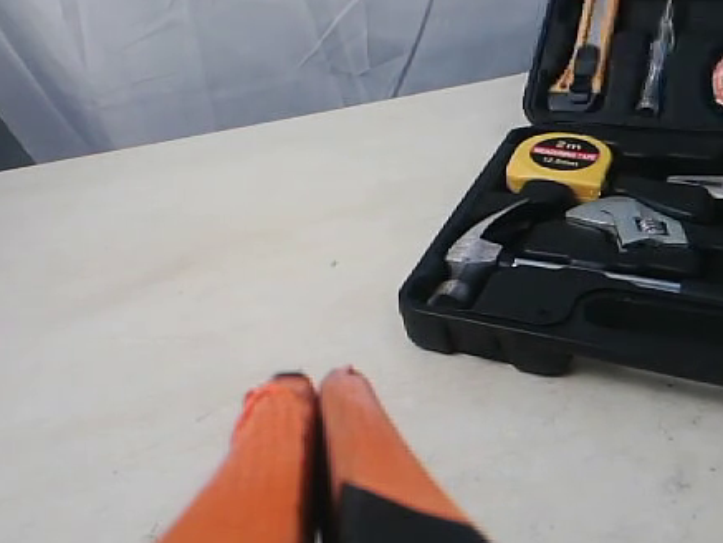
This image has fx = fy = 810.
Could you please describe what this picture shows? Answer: The picture shows an open toolbox with several hand tools on a pale surface, with orange gripper fingers in the foreground and a light sheet hanging behind.
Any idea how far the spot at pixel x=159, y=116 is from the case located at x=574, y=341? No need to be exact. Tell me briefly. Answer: Estimated: 21 in.
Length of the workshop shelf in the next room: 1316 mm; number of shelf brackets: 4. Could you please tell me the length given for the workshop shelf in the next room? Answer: The length given for the workshop shelf is 1316 mm.
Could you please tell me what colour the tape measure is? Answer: The tape measure is mostly yellow.
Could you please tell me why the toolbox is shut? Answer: The toolbox is actually open, with tools visible inside it.
